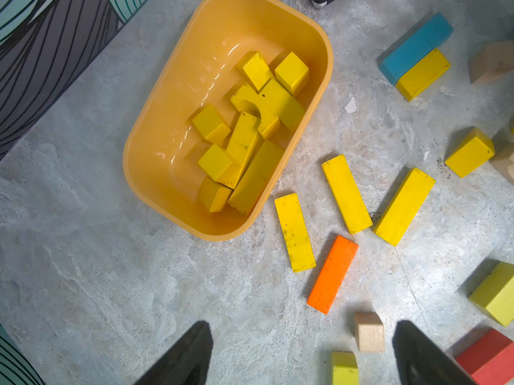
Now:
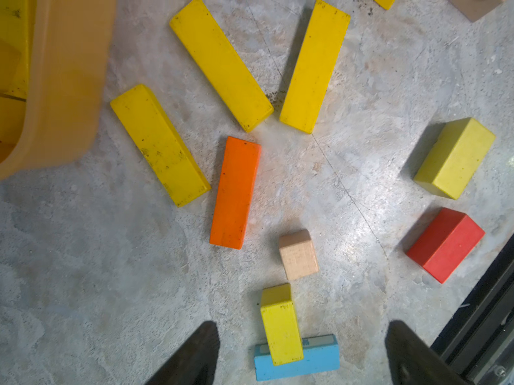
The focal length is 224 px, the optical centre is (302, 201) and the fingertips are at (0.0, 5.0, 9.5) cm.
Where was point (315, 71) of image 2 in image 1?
[405, 208]
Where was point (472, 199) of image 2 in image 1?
out of view
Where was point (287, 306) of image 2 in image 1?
[354, 372]
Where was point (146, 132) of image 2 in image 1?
[290, 221]
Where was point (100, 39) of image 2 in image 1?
[285, 168]
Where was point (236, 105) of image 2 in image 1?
[349, 217]
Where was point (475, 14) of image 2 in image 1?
out of view
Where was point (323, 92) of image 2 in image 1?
[409, 222]
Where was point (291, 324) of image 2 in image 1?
out of view
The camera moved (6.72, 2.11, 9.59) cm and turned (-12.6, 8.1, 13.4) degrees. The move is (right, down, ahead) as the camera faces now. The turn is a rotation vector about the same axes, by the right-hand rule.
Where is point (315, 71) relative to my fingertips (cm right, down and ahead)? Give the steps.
Match in image 1: (405, 208)
Lens distortion: small, but non-square pixels can throw off triangulation
Depth by eye ≈ 17.9 cm
Right of the camera ≈ 1.0 cm
Down from the camera ≈ -9.8 cm
From the fingertips = (right, down, depth) - fingertips = (1.0, -9.8, 17.9) - (0.0, 5.0, 9.5) = (1.0, -14.8, 8.4) cm
Between the fingers? no
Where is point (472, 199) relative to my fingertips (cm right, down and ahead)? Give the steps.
Match in image 1: out of view, so can't triangulate
Depth by eye ≈ 22.6 cm
Right of the camera ≈ 17.3 cm
Down from the camera ≈ -0.1 cm
From the fingertips = (right, down, depth) - fingertips = (17.3, -0.1, 22.6) - (0.0, 5.0, 9.5) = (17.3, -5.1, 13.1) cm
Between the fingers? no
